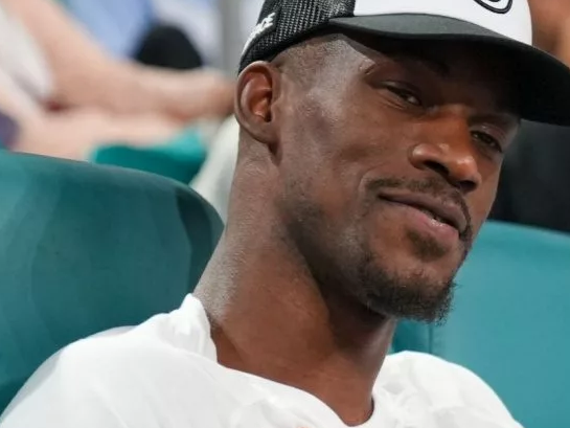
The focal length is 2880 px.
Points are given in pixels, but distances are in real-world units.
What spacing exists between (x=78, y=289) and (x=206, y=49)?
132 inches

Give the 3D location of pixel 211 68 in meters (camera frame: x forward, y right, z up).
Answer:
(5.51, -0.14, 0.28)

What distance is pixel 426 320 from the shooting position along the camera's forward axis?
82.9 inches

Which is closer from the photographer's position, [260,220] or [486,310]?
[260,220]

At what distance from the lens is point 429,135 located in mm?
2092

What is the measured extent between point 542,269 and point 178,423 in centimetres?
100

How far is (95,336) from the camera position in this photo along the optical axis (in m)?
2.02

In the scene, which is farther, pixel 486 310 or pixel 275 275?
pixel 486 310

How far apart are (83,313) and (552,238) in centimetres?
88

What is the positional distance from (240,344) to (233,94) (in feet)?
0.73

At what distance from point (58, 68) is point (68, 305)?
8.38ft

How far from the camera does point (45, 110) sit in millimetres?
4666

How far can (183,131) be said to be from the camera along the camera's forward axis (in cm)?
518

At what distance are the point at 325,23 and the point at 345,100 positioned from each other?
6 cm

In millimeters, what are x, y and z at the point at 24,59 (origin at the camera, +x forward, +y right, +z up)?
(4576, -413, 246)

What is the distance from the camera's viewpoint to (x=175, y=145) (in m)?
4.93

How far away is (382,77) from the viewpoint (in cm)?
210

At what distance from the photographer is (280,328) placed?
2148mm

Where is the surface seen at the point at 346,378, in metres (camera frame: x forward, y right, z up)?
(2.20, 0.05, -0.13)

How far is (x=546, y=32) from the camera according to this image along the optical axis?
16.0 feet

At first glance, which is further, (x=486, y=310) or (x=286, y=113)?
(x=486, y=310)
